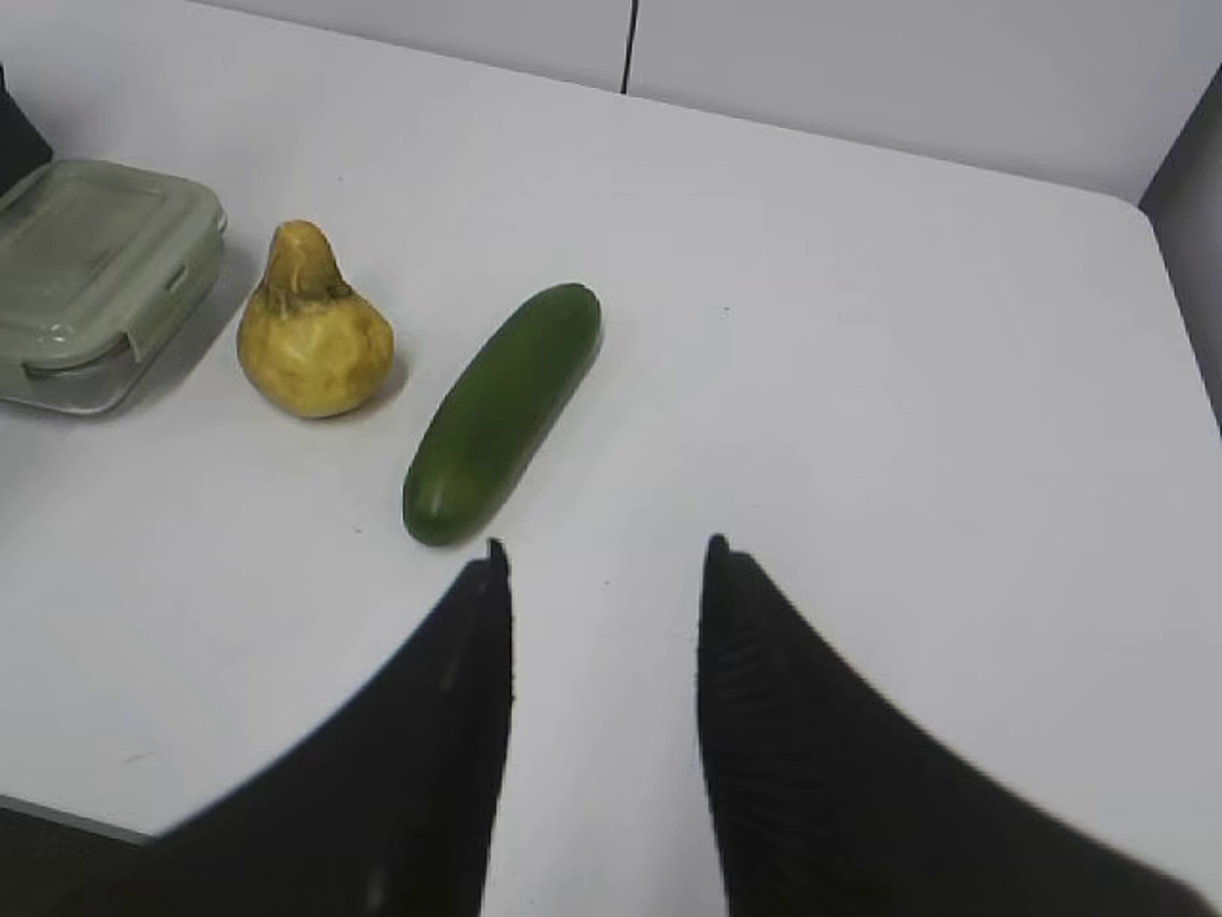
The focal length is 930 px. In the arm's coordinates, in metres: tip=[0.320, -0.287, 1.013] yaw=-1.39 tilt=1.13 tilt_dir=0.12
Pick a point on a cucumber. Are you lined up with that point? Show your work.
Cucumber: pixel (503, 409)
Where the gripper would land if it went straight down: below the image
Gap right in the image: about -0.012 m
Gap up in the image: about 0.225 m
Image right, in the arm's axes = (cos(yaw), sin(yaw)) = (cos(-1.39), sin(-1.39)) = (0.180, -0.984)
Image up, in the arm's axes = (-sin(yaw), cos(yaw)) = (0.984, 0.180)
Move = gap right * image right + gap up * image up = -0.012 * (0.180, -0.984) + 0.225 * (0.984, 0.180) = (0.219, 0.052) m
Target = tip + move = (0.320, -0.287) + (0.219, 0.052) = (0.539, -0.235) m
Length of the move = sqrt(0.219^2 + 0.052^2) = 0.225 m
Lined up (within 0.02 m)? 0.225 >= 0.02, so no
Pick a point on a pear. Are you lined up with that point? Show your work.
Pear: pixel (314, 329)
Where the gripper would land if it went straight down: below the image
Gap right in the image: about -0.099 m
Gap up in the image: about 0.251 m
Image right, in the arm's axes = (cos(yaw), sin(yaw)) = (cos(-1.39), sin(-1.39)) = (0.180, -0.984)
Image up, in the arm's axes = (-sin(yaw), cos(yaw)) = (0.984, 0.180)
Move = gap right * image right + gap up * image up = -0.099 * (0.180, -0.984) + 0.251 * (0.984, 0.180) = (0.229, 0.143) m
Target = tip + move = (0.320, -0.287) + (0.229, 0.143) = (0.549, -0.144) m
Length of the move = sqrt(0.229^2 + 0.143^2) = 0.270 m
Lined up (within 0.02 m)? 0.270 >= 0.02, so no
